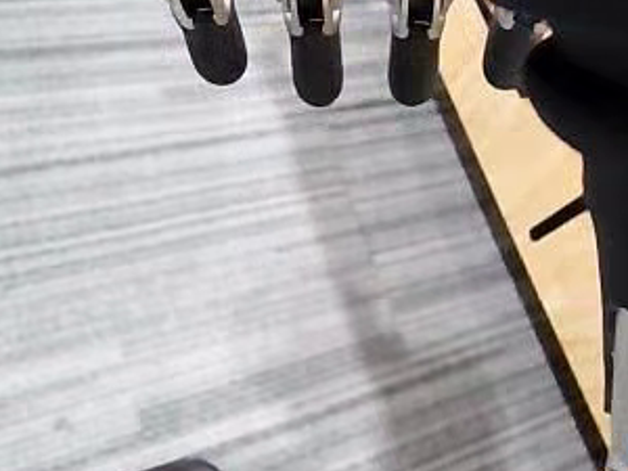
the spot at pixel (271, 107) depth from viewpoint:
68.7 cm
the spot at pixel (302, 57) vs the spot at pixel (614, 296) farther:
the spot at pixel (302, 57)
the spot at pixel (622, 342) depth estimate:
6.8 cm
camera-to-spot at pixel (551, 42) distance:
6.1 cm
